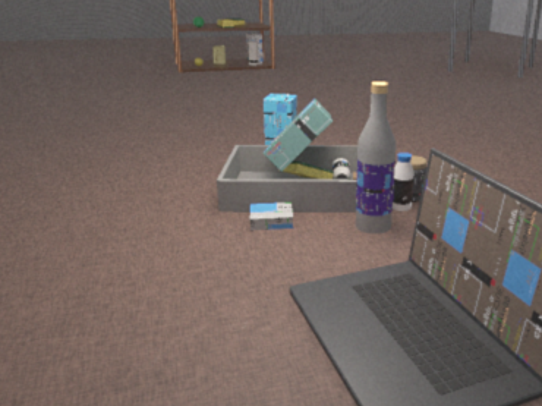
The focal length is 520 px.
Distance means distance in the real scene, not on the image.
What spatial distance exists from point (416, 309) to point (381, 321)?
0.065 m

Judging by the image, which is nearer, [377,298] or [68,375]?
[68,375]

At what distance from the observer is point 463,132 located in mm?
1716

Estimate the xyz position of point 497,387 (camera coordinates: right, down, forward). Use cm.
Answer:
(28.4, 23.3, 63.7)

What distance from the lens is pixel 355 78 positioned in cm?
265.9

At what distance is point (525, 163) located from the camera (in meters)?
1.419

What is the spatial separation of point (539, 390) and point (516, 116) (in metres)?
1.513

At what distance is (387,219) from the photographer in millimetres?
1056

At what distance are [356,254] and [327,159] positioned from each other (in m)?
0.445

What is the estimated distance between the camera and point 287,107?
4.411ft

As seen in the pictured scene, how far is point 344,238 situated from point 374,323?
0.298 m

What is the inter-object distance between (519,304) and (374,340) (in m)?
0.205

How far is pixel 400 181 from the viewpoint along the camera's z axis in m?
1.131

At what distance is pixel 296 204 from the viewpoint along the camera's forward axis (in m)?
1.165

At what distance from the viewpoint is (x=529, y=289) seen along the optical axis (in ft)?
2.139

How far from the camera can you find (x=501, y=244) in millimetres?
699

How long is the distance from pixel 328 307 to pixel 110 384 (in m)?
0.321

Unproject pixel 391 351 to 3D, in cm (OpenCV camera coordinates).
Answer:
(16.6, 20.4, 71.3)

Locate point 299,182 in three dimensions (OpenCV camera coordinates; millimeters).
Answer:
(62, -45, 1143)
